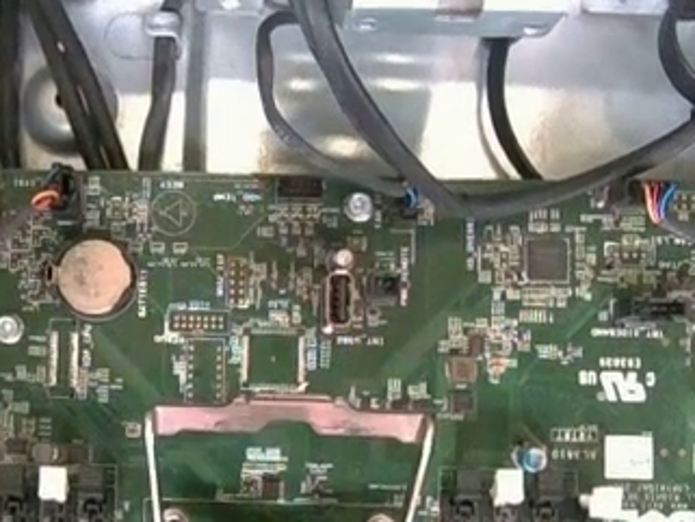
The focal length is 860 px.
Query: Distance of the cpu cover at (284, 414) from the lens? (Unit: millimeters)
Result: I'd estimate 224 millimeters.
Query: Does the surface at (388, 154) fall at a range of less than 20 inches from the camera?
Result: Yes
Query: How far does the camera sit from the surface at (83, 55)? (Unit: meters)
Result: Estimated at 0.245 meters.
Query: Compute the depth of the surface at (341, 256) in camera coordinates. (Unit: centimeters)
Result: 22.6 centimeters, roughly.
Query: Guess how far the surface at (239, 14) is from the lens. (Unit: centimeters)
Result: It's roughly 26.0 centimeters from the lens.
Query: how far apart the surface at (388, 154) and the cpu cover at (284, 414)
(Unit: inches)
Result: They're about 2.9 inches apart.
